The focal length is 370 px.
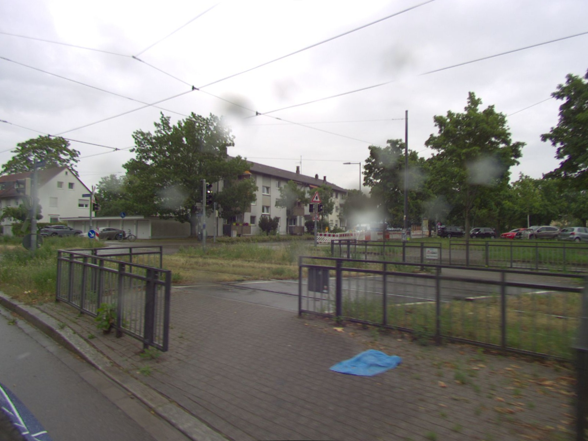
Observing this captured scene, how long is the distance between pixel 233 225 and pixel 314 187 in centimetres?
2326

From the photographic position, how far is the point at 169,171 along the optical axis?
133 ft

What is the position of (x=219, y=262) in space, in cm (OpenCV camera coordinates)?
(-297, 165, 1468)

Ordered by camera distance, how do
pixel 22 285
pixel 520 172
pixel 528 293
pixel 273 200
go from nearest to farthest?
pixel 528 293 < pixel 22 285 < pixel 520 172 < pixel 273 200

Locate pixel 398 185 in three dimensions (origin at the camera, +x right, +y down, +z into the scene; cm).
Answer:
(897, -294, 3131)

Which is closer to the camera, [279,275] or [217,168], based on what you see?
[279,275]

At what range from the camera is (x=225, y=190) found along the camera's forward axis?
3790 cm

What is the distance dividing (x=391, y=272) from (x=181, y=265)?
7367 mm

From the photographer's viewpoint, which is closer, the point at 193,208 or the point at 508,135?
the point at 508,135

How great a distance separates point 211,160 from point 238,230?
34.3 ft

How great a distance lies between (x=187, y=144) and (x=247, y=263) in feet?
97.4

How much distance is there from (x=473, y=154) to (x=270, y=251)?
13096mm

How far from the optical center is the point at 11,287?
27.4ft

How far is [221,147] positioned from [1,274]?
88.5 ft

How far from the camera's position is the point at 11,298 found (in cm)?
712

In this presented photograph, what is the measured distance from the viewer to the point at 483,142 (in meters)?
22.2

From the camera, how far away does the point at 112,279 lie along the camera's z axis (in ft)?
29.2

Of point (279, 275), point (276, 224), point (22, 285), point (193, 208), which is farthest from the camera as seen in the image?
point (276, 224)

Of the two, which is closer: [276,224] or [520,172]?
[520,172]

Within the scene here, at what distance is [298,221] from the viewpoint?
6080 cm

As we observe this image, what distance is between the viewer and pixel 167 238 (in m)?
43.3

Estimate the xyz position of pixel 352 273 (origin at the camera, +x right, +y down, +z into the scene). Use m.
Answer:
(1.75, 1.56, 11.00)

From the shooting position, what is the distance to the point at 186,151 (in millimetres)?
40124
